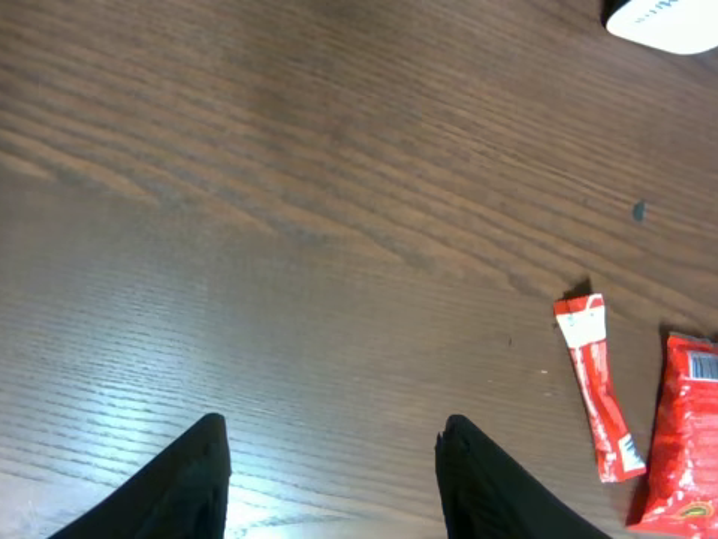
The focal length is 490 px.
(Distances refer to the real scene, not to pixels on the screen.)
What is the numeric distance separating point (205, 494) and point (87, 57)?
28.1 cm

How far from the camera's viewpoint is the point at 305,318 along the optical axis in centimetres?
31.8

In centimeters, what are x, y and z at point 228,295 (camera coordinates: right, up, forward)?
(-8.3, -1.7, 30.4)

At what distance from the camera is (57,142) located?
27.0 cm

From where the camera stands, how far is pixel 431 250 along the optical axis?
0.338m

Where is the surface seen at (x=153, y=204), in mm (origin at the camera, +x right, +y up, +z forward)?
(-125, 39, 287)

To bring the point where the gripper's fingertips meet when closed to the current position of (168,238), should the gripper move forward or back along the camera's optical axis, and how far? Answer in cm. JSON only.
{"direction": "forward", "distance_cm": 19.6}

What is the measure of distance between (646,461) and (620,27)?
333 millimetres

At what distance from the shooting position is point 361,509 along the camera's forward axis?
1.120ft

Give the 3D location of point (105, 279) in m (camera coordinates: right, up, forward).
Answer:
(-0.153, -0.006, 0.283)

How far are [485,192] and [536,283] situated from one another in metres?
0.078

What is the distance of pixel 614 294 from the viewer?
15.00 inches

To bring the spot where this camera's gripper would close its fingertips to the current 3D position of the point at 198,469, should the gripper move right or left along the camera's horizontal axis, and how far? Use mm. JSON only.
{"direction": "left", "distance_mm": 19}

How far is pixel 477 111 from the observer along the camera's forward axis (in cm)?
33.8

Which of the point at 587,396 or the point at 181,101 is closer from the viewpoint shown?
the point at 181,101

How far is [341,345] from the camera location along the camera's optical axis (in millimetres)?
327

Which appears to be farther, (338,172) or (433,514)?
(433,514)

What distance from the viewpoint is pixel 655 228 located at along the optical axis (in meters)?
0.386

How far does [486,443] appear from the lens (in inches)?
3.17

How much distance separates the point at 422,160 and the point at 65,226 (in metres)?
0.228

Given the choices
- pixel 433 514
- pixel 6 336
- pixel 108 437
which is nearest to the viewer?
pixel 6 336

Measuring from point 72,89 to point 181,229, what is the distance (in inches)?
3.96

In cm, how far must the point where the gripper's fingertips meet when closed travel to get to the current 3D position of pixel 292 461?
25.2

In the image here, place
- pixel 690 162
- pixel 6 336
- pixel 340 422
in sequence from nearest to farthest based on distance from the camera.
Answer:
pixel 6 336 → pixel 340 422 → pixel 690 162

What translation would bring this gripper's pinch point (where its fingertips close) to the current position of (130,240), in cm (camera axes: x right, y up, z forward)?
(-13.1, 5.1, 19.0)

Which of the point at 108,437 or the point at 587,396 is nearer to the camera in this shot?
the point at 108,437

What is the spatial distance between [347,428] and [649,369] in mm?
248
